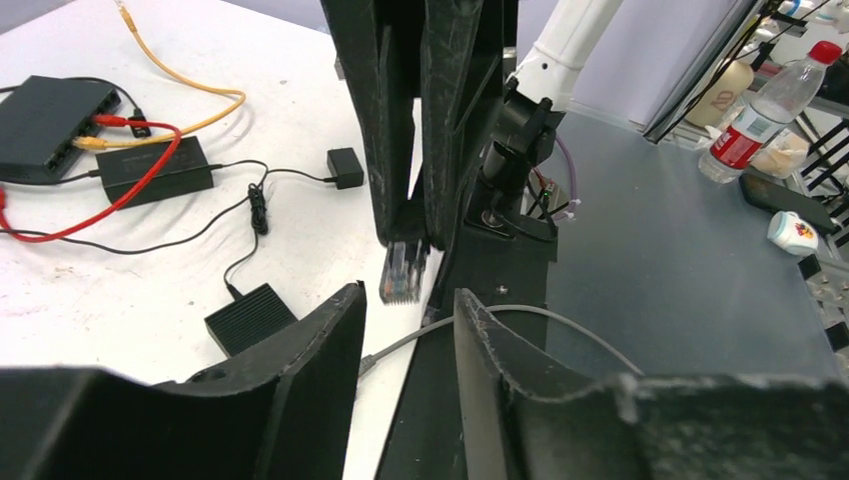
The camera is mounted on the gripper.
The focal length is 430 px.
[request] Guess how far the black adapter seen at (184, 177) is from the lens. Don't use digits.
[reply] Forty-eight centimetres.
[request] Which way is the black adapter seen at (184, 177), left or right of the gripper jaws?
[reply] Left.
